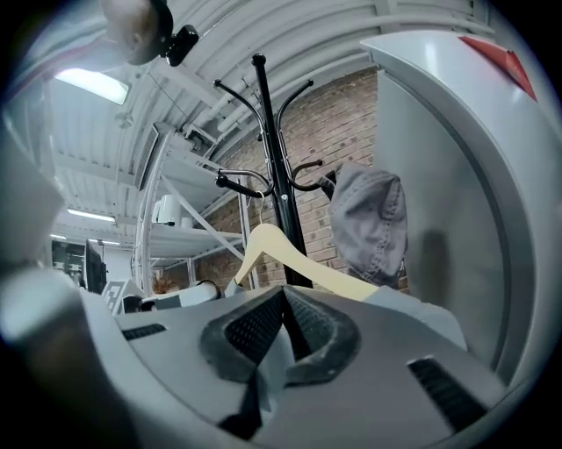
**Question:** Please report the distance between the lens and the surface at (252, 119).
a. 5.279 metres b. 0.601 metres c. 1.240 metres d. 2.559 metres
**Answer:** c.

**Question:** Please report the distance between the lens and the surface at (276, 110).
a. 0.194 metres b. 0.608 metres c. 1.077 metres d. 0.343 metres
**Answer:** c.

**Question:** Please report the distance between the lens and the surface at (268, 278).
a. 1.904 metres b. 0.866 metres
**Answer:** b.

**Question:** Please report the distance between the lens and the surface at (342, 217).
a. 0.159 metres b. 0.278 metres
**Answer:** a.

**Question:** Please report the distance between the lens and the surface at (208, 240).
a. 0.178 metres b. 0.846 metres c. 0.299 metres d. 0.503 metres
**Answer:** b.

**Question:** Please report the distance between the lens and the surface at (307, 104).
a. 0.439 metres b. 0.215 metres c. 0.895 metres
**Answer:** c.

